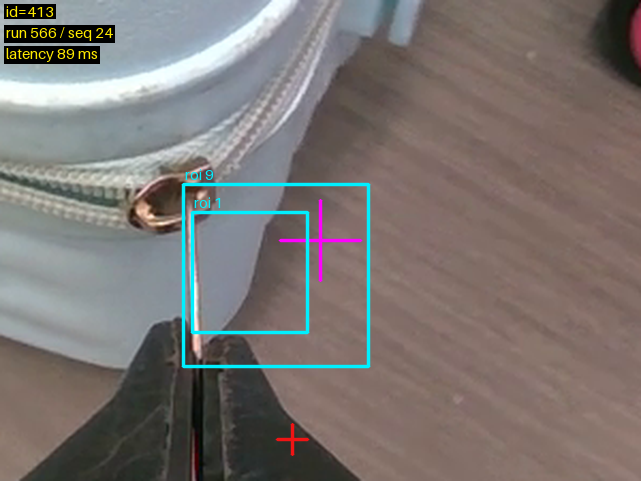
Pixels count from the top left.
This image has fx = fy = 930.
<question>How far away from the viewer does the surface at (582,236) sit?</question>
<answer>29.9 cm from the camera.</answer>
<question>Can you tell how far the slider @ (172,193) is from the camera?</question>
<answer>15.3 cm or so.</answer>
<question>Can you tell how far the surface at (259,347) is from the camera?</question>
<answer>The depth is 26.3 cm.</answer>
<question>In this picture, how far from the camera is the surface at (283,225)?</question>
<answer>28.4 cm from the camera.</answer>
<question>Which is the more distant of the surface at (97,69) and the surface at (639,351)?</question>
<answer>Looks like the surface at (639,351).</answer>
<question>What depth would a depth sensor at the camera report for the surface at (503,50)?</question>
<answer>Looks like 33.2 cm.</answer>
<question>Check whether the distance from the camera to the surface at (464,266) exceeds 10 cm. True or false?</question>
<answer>true</answer>
